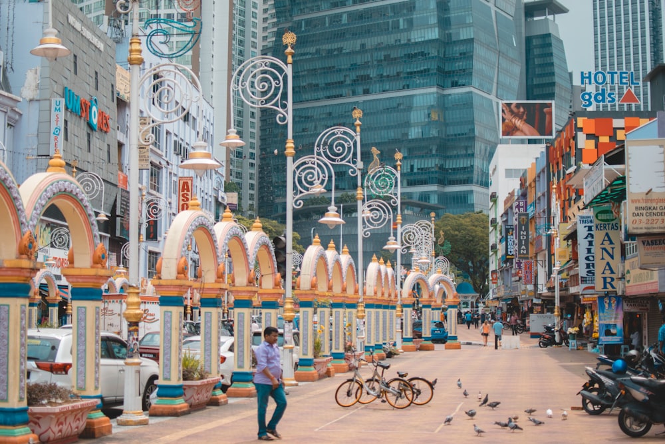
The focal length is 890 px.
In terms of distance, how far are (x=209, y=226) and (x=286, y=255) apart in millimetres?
4865

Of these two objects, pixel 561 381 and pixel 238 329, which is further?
pixel 561 381

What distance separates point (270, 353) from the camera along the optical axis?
13.9 m

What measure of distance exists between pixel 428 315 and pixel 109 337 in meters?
34.5

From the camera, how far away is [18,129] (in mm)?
43750

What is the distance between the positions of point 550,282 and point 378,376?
4340cm

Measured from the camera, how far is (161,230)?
2405 inches

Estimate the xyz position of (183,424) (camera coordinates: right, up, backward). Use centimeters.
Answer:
(-257, -348, -1527)

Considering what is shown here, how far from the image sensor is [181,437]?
13.8 meters

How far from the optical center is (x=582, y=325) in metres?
54.2

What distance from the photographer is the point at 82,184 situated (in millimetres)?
37750

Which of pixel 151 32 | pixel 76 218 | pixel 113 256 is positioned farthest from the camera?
pixel 113 256

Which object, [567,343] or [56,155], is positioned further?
[567,343]

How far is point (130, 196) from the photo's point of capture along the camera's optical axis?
51.1ft

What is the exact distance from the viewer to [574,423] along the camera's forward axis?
52.5 ft

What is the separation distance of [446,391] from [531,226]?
53589 millimetres

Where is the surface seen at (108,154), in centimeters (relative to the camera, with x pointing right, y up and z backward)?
(-1340, 406, -5309)

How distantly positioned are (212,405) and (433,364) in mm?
17128

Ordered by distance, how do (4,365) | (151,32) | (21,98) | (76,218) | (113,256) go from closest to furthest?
(4,365) → (76,218) → (151,32) → (21,98) → (113,256)

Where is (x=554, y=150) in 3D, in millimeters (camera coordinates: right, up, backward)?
(15050, 4874, -60188)

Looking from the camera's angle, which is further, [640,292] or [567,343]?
[567,343]

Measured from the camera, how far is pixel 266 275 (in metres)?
22.5

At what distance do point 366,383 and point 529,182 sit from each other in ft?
197
